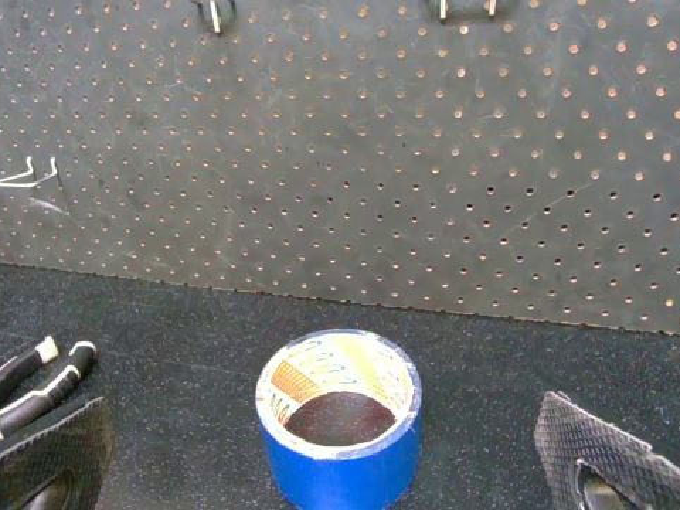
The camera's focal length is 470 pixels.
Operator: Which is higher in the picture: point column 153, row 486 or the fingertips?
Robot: the fingertips
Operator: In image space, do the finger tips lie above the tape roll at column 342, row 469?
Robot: yes
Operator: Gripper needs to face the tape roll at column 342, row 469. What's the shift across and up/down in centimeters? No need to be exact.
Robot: right 1 centimeter and down 11 centimeters
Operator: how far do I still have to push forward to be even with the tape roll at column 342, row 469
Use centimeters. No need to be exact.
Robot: 7 centimeters
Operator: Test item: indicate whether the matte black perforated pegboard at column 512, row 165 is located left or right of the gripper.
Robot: right
